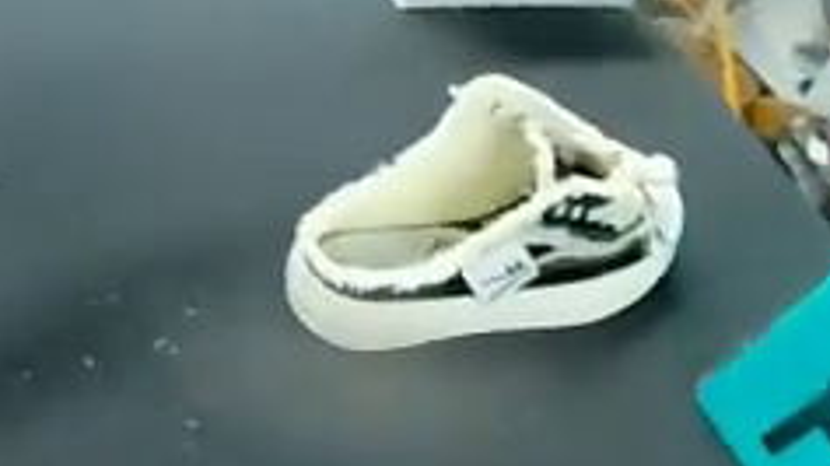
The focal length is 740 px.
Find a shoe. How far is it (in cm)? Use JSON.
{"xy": [516, 222], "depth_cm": 35.3}
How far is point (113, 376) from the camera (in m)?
0.308
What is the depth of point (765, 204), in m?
0.622
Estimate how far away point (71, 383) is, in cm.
29.7
